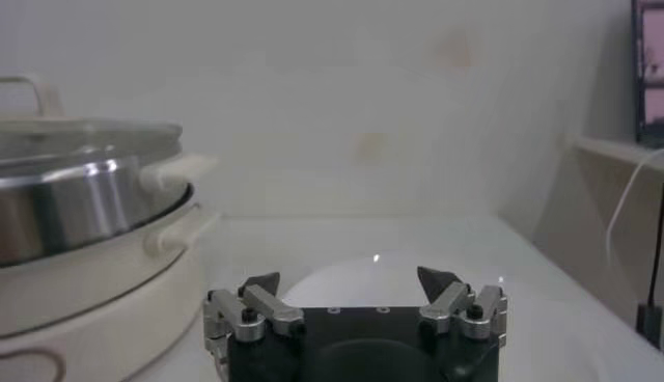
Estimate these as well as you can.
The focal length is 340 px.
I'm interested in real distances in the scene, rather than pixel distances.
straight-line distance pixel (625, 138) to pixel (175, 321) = 81.7 cm
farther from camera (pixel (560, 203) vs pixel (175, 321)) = pixel (560, 203)
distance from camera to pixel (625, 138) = 64.6 cm
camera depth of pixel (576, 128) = 66.6 cm
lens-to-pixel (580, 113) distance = 65.8 cm
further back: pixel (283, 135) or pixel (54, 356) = pixel (283, 135)
